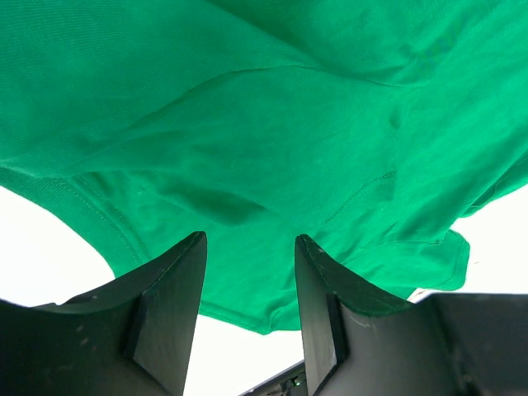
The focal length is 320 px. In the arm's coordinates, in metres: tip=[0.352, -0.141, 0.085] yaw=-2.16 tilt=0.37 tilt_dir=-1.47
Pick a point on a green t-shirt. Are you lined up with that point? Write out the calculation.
Green t-shirt: at (272, 124)
Where the gripper would land: (226, 182)
Error right in the image ≈ 0.028 m
Error up in the image ≈ 0.032 m
Image right, in the arm's axes = (cos(yaw), sin(yaw)) = (cos(-2.16), sin(-2.16)) = (-0.556, -0.831)
Image up, in the arm's axes = (-sin(yaw), cos(yaw)) = (0.831, -0.556)
Move = error right × image right + error up × image up = 0.028 × (-0.556, -0.831) + 0.032 × (0.831, -0.556) = (0.011, -0.041) m
Goal = tip + move = (0.352, -0.141) + (0.011, -0.041) = (0.363, -0.182) m
Length of the move = √(0.011² + (-0.041)²) = 0.042 m
Lined up (within 0.02 m)? 0.042 ≥ 0.02, so no
